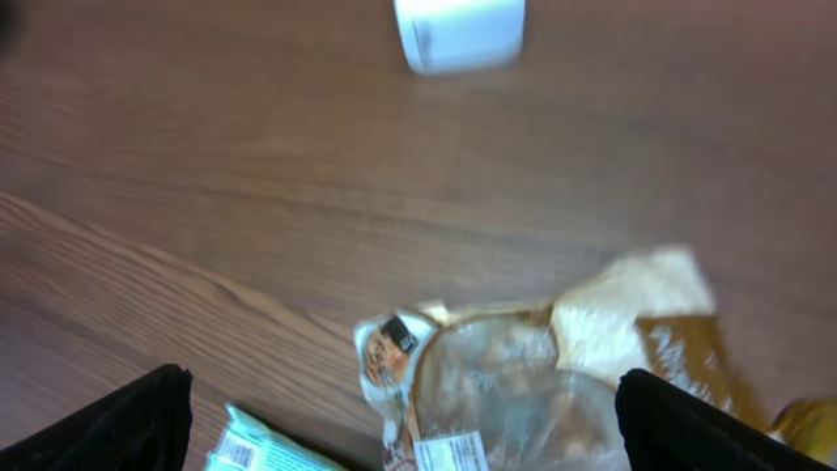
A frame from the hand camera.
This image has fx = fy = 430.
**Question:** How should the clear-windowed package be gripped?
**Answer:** Gently, without crushing it

**Question:** How far is the teal packet at [268, 449] displaced sideways from the gripper fingers in centimetres?
**Answer:** Left by 9.3 centimeters

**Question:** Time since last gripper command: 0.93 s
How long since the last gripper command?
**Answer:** 0.93 s

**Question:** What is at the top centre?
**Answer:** A white object with rounded corners

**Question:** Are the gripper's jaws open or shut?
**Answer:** The gripper's jaws are open.

**Question:** Is the bag at [523, 385] left or right of the gripper, and by how much in centimetres?
**Answer:** Right by 6.2 centimeters

**Question:** Find the gripper displacement, left-right and up-down in the camera view, that aligns it with the point at [458, 33]. Answer in centimetres.
**Answer:** Right by 3.0 centimeters, then up by 7.6 centimeters

